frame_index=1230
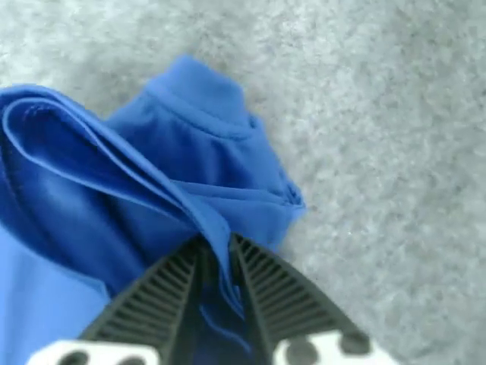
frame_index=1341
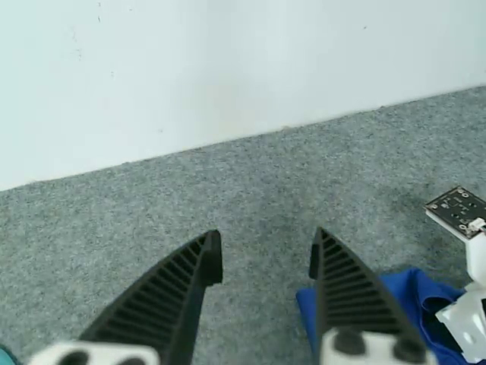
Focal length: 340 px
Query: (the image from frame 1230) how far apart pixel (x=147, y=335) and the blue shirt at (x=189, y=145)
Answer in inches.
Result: Between pixel (x=147, y=335) and the blue shirt at (x=189, y=145), the distance is 3.4 inches.
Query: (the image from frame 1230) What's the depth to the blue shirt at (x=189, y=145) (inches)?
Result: The blue shirt at (x=189, y=145) is at a depth of 5.9 inches.
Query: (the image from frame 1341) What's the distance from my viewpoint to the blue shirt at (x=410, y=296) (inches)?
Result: The range from the camera to the blue shirt at (x=410, y=296) is 13.2 inches.
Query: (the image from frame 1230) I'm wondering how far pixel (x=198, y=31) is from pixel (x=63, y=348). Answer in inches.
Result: In the real scene, pixel (x=63, y=348) and pixel (x=198, y=31) are separated by 6.6 inches, point to point.
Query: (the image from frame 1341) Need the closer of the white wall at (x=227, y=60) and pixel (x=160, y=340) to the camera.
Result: Weighing the white wall at (x=227, y=60) against pixel (x=160, y=340) for camera distance, the nearer is pixel (x=160, y=340).
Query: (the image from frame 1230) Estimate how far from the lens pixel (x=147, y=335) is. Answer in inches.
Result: In camera coordinates, pixel (x=147, y=335) has a depth of 3.2 inches.
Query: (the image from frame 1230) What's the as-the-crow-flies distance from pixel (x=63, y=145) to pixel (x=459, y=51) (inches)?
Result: A string stretched from pixel (x=63, y=145) to pixel (x=459, y=51) would measure 8.1 inches.
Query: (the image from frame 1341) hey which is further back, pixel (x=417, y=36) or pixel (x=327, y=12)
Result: Between pixel (x=417, y=36) and pixel (x=327, y=12), the one lying at greater depth is pixel (x=417, y=36).
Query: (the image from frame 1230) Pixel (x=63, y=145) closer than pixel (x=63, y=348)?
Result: No.
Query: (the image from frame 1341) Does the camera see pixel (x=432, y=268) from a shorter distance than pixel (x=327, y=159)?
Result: Yes.
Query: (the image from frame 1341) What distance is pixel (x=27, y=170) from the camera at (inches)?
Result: From the lens, pixel (x=27, y=170) is about 15.5 inches away.
